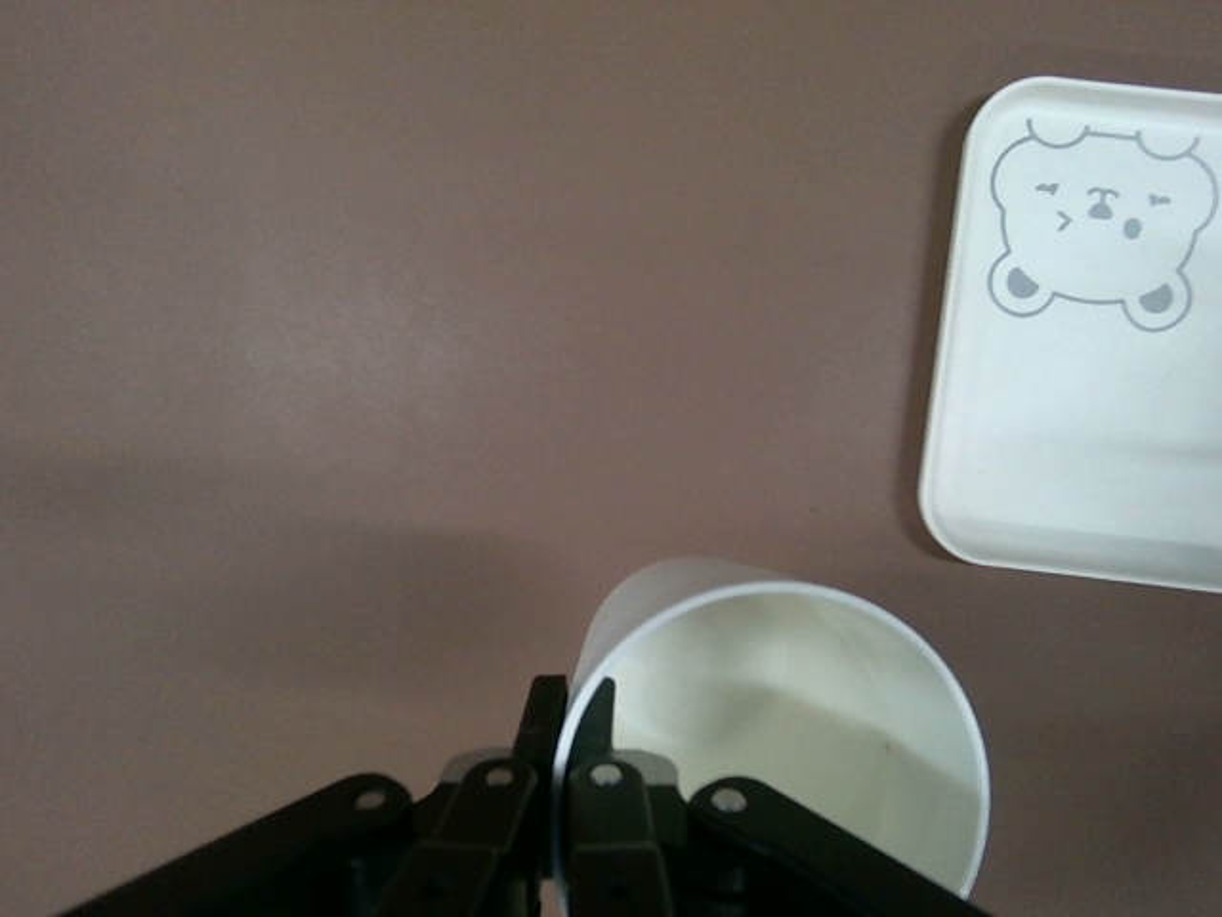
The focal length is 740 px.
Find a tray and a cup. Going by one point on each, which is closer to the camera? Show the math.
Tray: pixel (1075, 430), depth ≈ 34.3 cm
Cup: pixel (766, 677), depth ≈ 20.2 cm
Depths: 20.2 < 34.3
Closer to the camera: cup
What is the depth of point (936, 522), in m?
0.34
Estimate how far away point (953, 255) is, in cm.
33.6
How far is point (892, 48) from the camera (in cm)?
34.2
